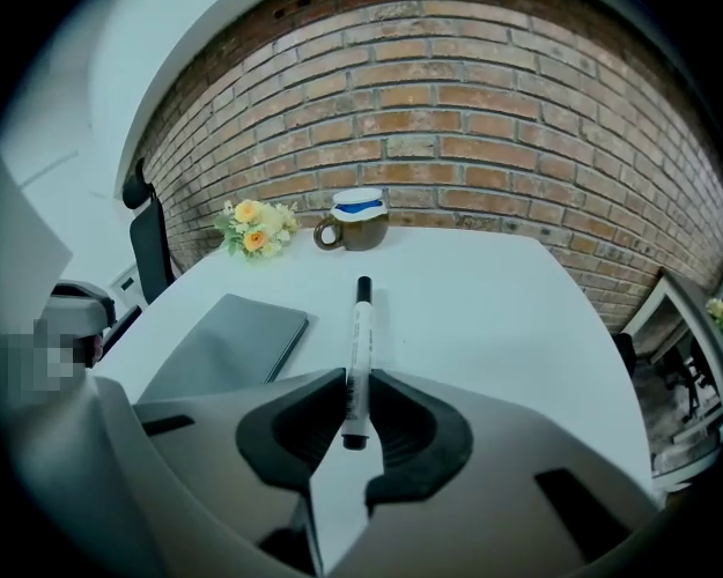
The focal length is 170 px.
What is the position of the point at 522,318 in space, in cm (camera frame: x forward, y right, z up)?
(14.9, 17.3, -3.3)

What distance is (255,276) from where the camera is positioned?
0.271 m

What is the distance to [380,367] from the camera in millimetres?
139

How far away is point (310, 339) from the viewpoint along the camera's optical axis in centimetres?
16.8

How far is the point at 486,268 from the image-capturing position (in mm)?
217

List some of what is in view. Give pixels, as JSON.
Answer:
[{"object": "marker", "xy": [359, 331]}]

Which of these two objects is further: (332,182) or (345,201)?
(332,182)

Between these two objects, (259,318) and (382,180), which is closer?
(259,318)

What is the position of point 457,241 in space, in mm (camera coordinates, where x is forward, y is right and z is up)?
(283, 171, 85)

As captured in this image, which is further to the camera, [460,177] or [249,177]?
[249,177]

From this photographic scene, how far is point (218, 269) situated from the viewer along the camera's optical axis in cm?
31.6

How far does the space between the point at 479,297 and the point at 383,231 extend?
0.173 metres

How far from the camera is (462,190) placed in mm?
350

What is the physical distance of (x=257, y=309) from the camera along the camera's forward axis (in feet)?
0.641

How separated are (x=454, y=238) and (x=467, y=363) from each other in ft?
0.778

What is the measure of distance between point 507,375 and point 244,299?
0.303 metres

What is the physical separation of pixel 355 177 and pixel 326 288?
33.8 centimetres

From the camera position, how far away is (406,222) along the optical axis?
1.467ft
